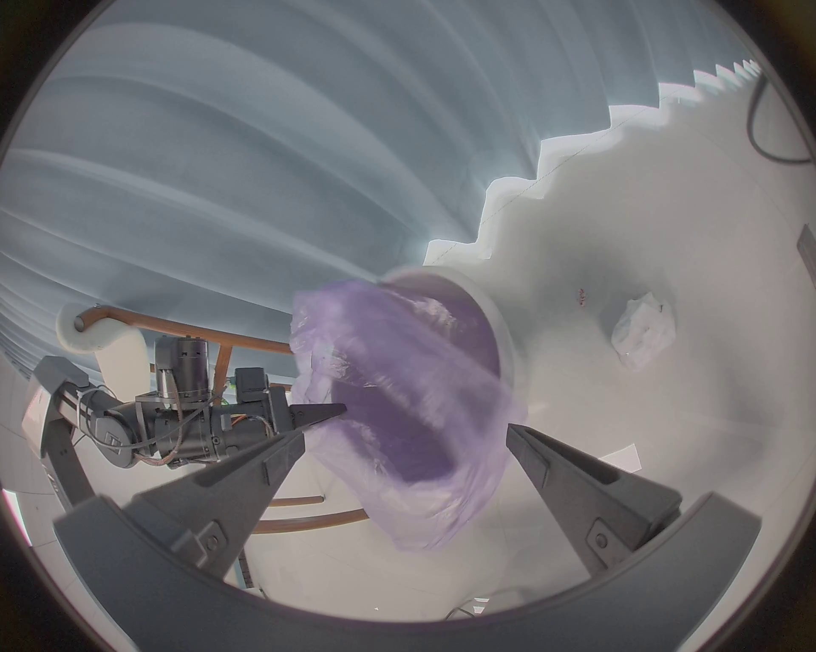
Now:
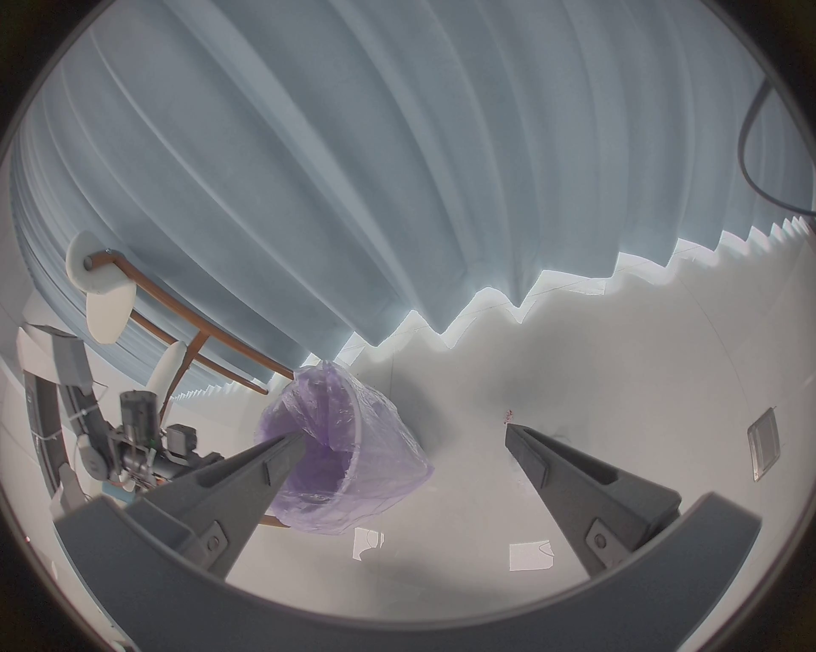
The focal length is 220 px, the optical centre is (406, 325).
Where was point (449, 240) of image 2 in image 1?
[441, 141]
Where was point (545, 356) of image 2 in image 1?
[589, 221]
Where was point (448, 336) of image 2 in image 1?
[480, 247]
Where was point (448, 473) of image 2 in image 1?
[543, 382]
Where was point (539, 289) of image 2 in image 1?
[551, 161]
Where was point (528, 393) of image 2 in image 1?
[592, 262]
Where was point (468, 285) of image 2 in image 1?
[476, 183]
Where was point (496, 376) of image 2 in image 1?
[550, 260]
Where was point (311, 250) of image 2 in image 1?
[302, 209]
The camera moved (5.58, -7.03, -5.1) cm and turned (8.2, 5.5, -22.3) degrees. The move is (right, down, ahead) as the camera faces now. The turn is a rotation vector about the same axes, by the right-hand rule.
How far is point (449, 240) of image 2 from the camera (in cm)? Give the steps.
In image 1: (441, 141)
Lens distortion: too large to triangulate
Depth by eye: about 44.1 cm
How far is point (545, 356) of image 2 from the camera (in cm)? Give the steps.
In image 1: (589, 221)
Lens distortion: too large to triangulate
Depth by eye: about 40.0 cm
